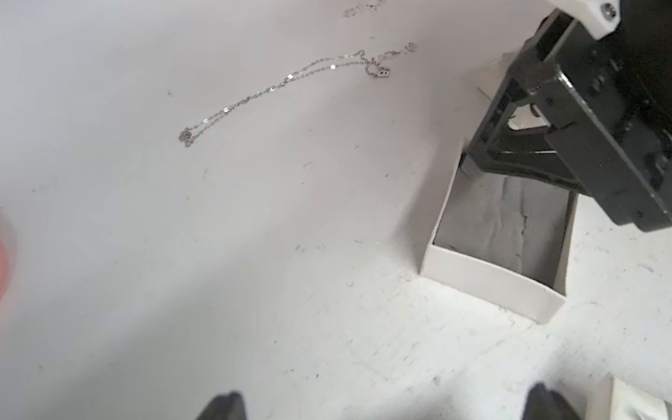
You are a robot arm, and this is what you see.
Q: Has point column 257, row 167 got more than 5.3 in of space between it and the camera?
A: Yes
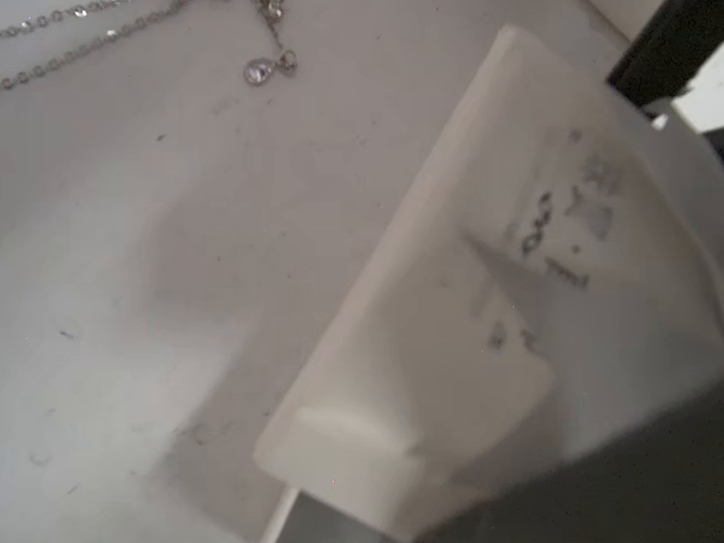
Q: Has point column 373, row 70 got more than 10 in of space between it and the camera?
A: No
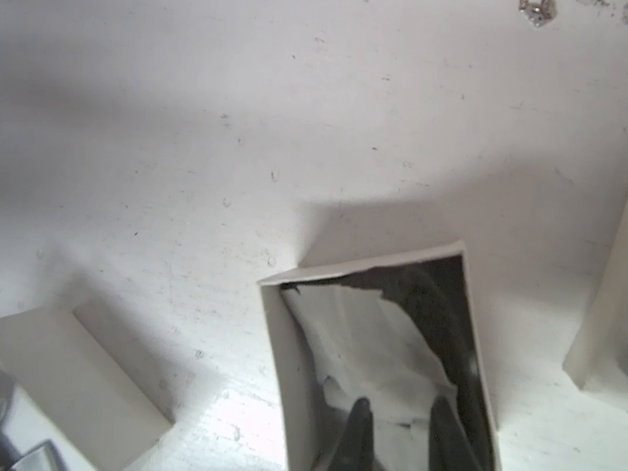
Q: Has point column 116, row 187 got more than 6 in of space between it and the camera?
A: Yes
